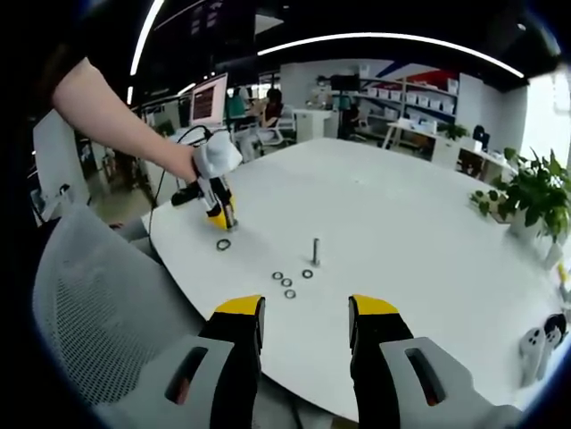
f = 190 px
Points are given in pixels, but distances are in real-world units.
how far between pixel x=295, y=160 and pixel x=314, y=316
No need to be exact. approx. 27 inches
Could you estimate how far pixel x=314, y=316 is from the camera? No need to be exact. approx. 10 inches
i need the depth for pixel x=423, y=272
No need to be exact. approx. 12 inches
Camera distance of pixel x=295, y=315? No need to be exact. approx. 10 inches
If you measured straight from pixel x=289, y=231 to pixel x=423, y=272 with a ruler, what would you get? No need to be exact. approx. 12 inches
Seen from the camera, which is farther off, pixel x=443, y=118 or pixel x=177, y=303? pixel x=443, y=118
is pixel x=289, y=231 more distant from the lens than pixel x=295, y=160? no
